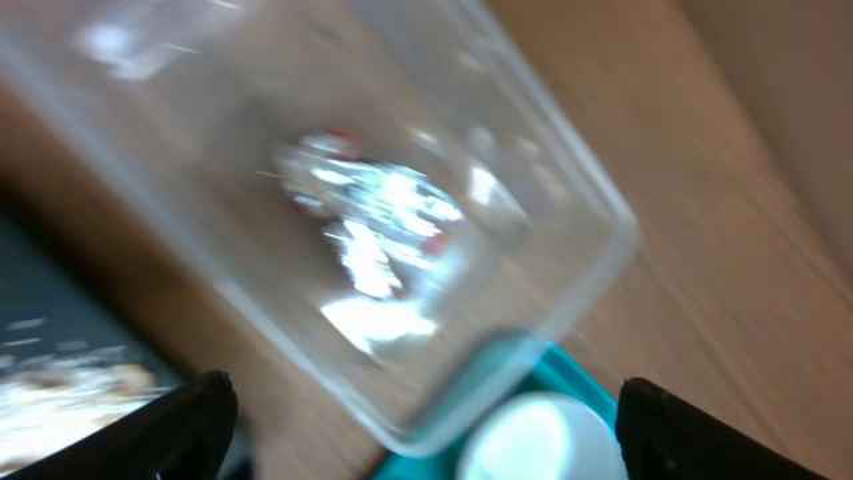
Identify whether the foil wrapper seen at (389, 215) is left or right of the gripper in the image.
Left
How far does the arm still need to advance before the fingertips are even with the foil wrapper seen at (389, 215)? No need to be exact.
~8 in
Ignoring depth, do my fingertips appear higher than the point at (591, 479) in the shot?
Yes
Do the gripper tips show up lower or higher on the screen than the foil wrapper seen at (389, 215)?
Lower
